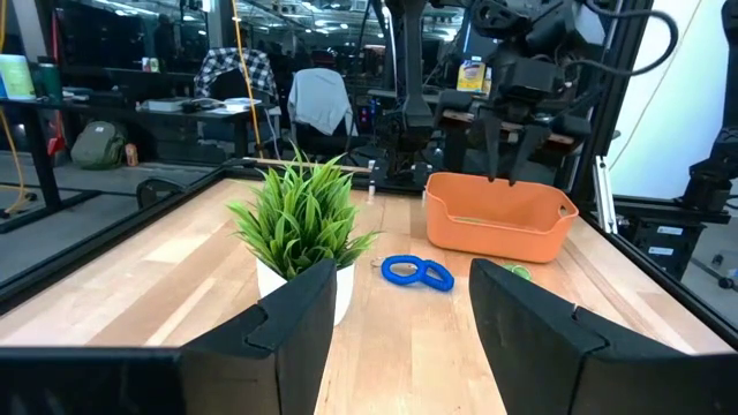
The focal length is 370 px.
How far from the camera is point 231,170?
2.531ft

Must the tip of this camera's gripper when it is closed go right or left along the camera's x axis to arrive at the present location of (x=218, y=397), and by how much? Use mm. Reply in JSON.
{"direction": "left", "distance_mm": 27}

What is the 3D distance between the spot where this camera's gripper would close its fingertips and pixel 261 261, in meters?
0.229

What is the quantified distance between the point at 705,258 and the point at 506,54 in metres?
2.611

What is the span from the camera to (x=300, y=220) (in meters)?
0.300

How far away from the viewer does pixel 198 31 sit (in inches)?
118.31

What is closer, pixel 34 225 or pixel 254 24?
pixel 34 225

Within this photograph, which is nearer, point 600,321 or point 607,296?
point 600,321

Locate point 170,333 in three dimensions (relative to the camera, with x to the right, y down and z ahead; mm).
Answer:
(-186, 112, 340)

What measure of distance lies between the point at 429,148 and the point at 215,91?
122.1 cm

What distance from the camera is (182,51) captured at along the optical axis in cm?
301.6

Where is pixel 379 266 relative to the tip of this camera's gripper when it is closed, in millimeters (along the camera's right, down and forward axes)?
(0, 52, 373)

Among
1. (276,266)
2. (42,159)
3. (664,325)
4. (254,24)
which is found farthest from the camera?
(254,24)

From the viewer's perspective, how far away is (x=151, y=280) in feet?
1.369

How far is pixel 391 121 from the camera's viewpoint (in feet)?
2.341

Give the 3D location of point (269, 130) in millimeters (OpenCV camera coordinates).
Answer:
(-377, -298, 1369)

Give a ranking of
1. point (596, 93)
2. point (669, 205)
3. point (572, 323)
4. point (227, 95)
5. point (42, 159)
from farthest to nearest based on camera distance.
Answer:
point (42, 159), point (227, 95), point (669, 205), point (596, 93), point (572, 323)

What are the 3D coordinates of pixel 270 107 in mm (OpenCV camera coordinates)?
(-374, -384, 1373)

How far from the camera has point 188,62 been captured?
3040 millimetres

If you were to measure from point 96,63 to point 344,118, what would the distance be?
2453 mm

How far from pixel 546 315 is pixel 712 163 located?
2.889 ft

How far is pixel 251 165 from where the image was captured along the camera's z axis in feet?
2.647

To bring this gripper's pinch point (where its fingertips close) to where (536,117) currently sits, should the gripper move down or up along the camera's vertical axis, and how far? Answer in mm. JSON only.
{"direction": "up", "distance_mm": 141}

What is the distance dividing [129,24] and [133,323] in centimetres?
336.2

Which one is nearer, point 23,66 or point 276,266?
point 276,266

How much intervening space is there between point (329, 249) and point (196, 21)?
3.396 meters

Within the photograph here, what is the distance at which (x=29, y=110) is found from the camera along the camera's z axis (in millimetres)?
1910
